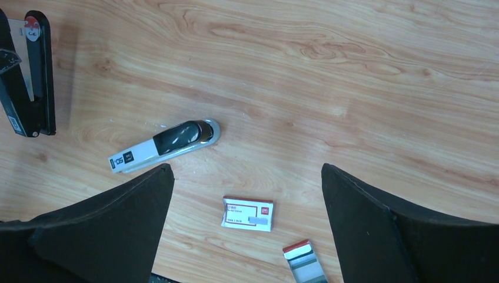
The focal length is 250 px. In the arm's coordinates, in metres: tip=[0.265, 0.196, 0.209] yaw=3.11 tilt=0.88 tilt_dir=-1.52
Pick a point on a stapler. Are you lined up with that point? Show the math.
Stapler: at (26, 79)
Spot straight below the gripper: (259, 152)
Offset right in the picture ≈ -0.282 m
Offset up in the picture ≈ 0.095 m
Picture right, in the arm's axes = (cos(yaw), sin(yaw)) = (cos(3.11), sin(3.11)) = (-1.000, 0.032)
Picture up, in the arm's axes = (-sin(yaw), cos(yaw)) = (-0.032, -1.000)
Move = offset right × picture right + offset up × picture up = -0.282 × (-1.000, 0.032) + 0.095 × (-0.032, -1.000) = (0.279, -0.104) m
New position = tip + move = (0.265, 0.196) + (0.279, -0.104) = (0.544, 0.092) m
Distance to move = √(0.279² + (-0.104)²) = 0.298 m
Lined up (within 0.02 m)? 0.298 ≥ 0.02, so no
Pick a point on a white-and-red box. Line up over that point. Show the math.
White-and-red box: at (248, 212)
Spot straight below the gripper: (259, 152)
Offset right in the picture ≈ -0.015 m
Offset up in the picture ≈ -0.078 m
Picture right, in the arm's axes = (cos(yaw), sin(yaw)) = (cos(3.11), sin(3.11)) = (-1.000, 0.032)
Picture up, in the arm's axes = (-sin(yaw), cos(yaw)) = (-0.032, -1.000)
Move = offset right × picture right + offset up × picture up = -0.015 × (-1.000, 0.032) + (-0.078) × (-0.032, -1.000) = (0.017, 0.078) m
New position = tip + move = (0.265, 0.196) + (0.017, 0.078) = (0.282, 0.274) m
Distance to move = √(0.017² + 0.078²) = 0.080 m
Already lined up (within 0.02 m)? 0.080 ≥ 0.02, so no
